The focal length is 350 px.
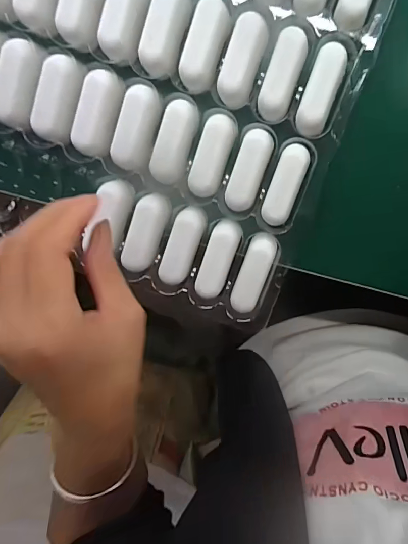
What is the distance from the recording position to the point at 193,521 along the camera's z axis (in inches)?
11.64

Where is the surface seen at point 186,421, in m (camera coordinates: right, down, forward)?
(-0.026, 0.312, 0.823)

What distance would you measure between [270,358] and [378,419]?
5.84 inches

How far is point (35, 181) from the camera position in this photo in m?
0.310

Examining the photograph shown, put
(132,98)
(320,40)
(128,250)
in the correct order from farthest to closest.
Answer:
1. (128,250)
2. (132,98)
3. (320,40)

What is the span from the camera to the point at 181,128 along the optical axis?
10.21 inches

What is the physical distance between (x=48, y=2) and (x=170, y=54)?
0.095 metres

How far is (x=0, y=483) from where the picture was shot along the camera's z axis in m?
0.668

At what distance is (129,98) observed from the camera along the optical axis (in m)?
0.256

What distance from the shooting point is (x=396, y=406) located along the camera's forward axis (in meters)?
0.267

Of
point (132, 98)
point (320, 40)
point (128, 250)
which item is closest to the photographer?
point (320, 40)

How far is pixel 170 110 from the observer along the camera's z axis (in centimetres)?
25.5

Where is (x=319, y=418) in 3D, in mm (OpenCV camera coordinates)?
(93, 112, 279)

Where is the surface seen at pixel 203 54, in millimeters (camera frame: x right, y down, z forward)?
(1, -156, 238)

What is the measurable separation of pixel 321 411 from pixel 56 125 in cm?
30.1

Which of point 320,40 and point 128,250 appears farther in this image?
point 128,250

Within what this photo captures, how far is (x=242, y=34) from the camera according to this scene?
22.8 cm

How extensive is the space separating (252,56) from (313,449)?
0.282 m

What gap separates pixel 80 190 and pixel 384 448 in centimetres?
30.1

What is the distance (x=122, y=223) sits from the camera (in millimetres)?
284

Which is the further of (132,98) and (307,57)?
(132,98)

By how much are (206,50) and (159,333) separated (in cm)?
74.8

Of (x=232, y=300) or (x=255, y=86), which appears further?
(x=232, y=300)
